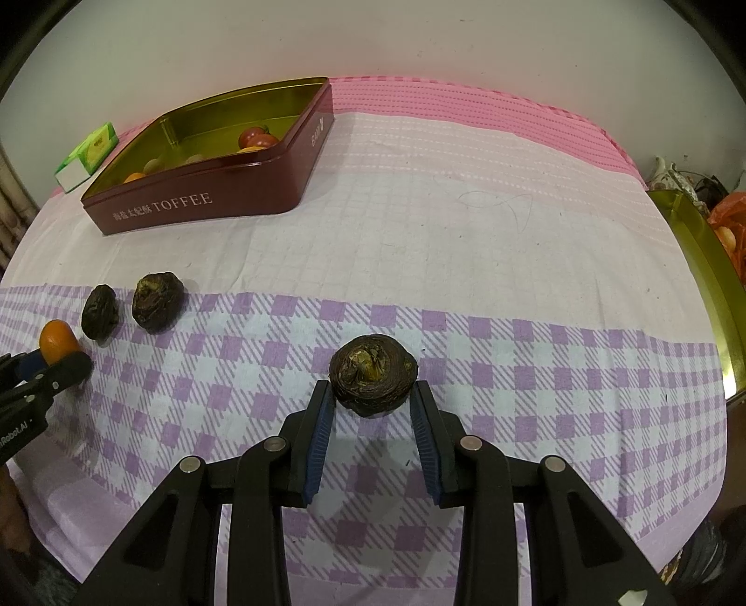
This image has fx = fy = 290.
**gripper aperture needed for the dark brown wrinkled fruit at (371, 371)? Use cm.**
Approx. 3.4 cm.

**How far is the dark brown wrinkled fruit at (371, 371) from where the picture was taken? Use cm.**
Approx. 11.2 cm.

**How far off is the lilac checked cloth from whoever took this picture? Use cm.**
Approx. 12.8 cm.

